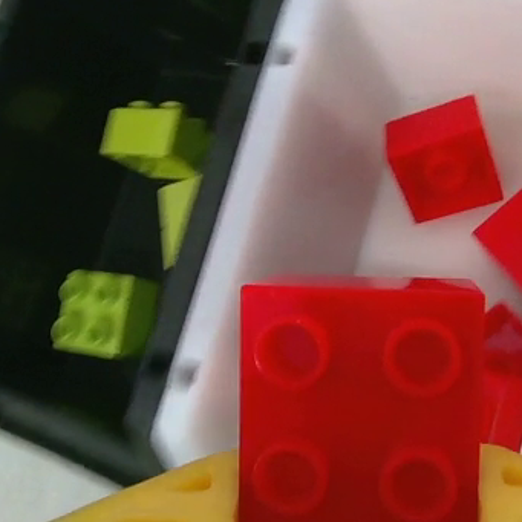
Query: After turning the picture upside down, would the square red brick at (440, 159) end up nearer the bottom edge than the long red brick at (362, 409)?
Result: yes
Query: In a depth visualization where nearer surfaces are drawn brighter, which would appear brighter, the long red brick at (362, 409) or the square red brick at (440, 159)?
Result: the long red brick
